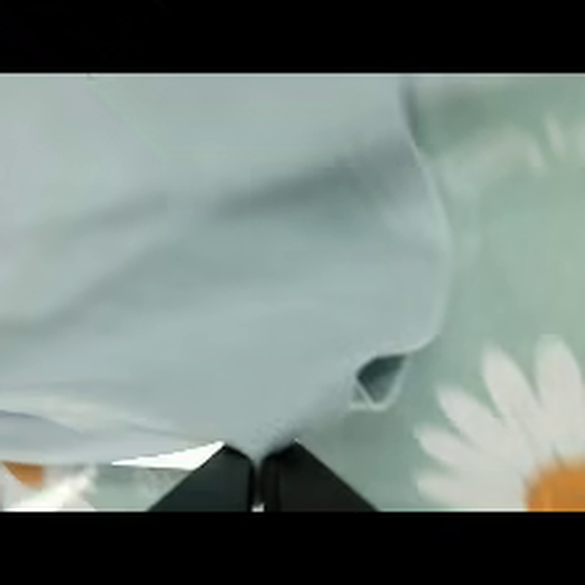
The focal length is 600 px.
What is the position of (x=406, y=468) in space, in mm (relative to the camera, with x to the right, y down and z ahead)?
(64, 61, 253)

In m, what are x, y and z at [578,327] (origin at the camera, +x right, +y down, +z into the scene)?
(0.104, 0.001, 0.193)

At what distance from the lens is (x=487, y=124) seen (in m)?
0.175

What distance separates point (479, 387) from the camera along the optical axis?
0.219 metres

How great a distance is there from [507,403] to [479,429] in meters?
0.017

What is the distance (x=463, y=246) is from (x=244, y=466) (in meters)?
0.105

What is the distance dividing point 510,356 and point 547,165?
67mm

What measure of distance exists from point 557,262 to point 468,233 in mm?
28

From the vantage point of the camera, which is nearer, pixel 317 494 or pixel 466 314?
pixel 317 494

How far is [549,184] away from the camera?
17.5 cm

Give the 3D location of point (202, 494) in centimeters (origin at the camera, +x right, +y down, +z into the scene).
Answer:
(-1.2, 3.9, 13.8)

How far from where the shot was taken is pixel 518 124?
171 millimetres

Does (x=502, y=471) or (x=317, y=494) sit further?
(x=502, y=471)

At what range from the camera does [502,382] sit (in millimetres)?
214

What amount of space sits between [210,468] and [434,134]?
0.121 meters

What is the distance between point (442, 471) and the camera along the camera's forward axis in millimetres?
245

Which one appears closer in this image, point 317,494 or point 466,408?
point 317,494

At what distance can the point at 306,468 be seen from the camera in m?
0.156

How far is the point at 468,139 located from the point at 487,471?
0.128 meters

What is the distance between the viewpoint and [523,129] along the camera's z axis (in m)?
0.170

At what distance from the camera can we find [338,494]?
5.46 inches
